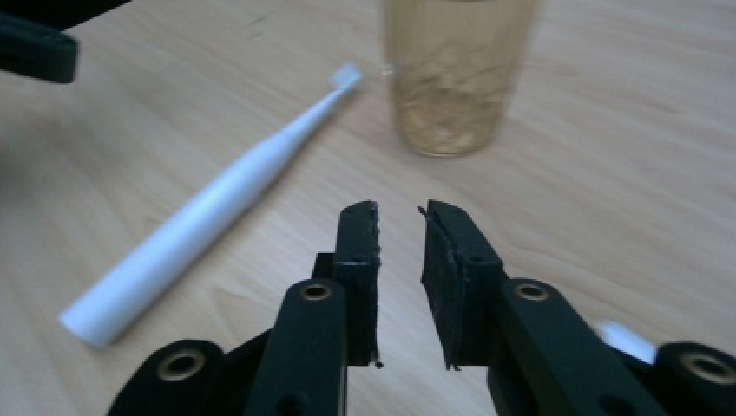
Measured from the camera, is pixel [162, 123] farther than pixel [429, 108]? yes
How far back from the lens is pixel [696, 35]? 299 millimetres
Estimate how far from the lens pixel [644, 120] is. 248 millimetres
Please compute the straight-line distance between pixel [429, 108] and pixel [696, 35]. 255 millimetres
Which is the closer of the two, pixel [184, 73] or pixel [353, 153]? pixel [353, 153]
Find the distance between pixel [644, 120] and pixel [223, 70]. 316 millimetres
